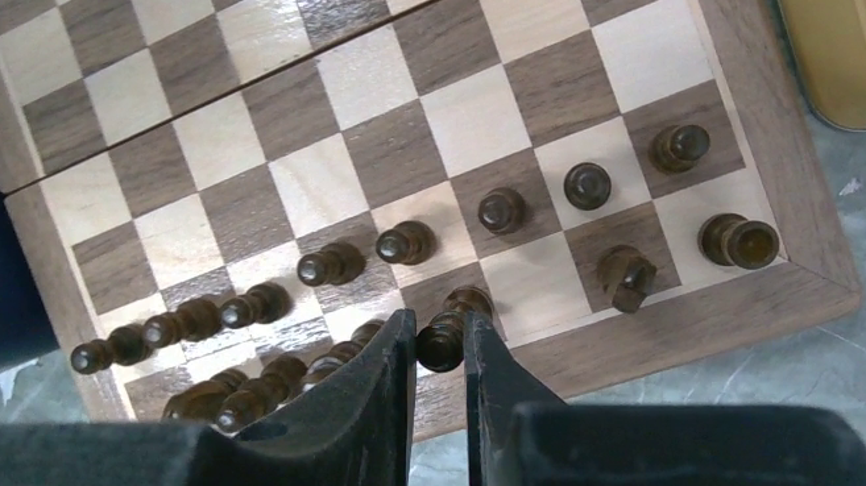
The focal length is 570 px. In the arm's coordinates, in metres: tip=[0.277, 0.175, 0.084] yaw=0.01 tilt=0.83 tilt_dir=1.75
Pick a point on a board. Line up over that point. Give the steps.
Board: at (527, 78)
Spot straight below the gripper: (444, 324)
Offset right in the image ≈ 0.018 m
Offset up in the image ≈ 0.075 m
Image right, in the arm's axes = (cos(yaw), sin(yaw)) = (cos(0.01), sin(0.01)) = (1.000, 0.010)
Image up, in the arm's axes = (-sin(yaw), cos(yaw)) = (-0.010, 1.000)
Move = offset right × image right + offset up × image up = 0.018 × (1.000, 0.010) + 0.075 × (-0.010, 1.000) = (0.017, 0.075) m
Target = tip + move = (0.277, 0.175) + (0.017, 0.075) = (0.294, 0.250) m
Distance to move = √(0.017² + 0.075²) = 0.077 m
Lined up before moving (within 0.02 m)? 0.077 ≥ 0.02, so no
